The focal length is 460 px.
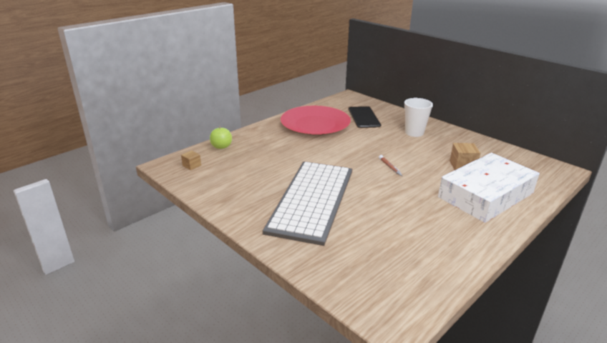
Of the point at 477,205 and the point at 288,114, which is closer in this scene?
the point at 477,205

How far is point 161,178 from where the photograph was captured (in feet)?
3.70

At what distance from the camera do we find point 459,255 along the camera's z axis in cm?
88.8

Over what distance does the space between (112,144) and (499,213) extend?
187.1cm

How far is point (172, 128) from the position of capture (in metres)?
2.47

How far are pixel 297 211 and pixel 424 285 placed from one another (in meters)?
0.30

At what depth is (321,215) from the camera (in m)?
0.97

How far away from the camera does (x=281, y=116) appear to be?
55.62 inches

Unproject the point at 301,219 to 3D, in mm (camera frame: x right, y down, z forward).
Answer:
(-4, 100, 955)

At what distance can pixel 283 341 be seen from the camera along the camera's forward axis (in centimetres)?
185.2

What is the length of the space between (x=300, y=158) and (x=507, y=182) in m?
0.50

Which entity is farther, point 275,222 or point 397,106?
point 397,106

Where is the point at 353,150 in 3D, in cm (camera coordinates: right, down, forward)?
(13.7, -5.8, 126.2)

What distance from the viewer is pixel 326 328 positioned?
190.9 cm

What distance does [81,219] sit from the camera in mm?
2547

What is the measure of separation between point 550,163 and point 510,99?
0.20 meters

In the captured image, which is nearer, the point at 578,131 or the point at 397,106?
the point at 578,131
